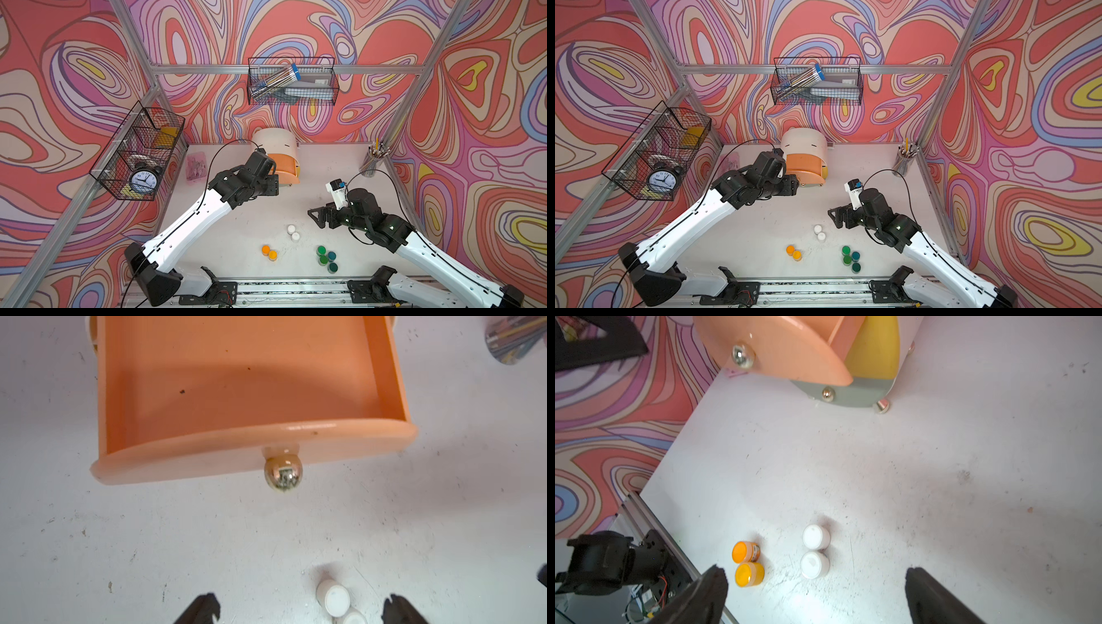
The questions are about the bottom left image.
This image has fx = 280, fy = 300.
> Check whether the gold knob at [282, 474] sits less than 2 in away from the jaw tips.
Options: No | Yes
No
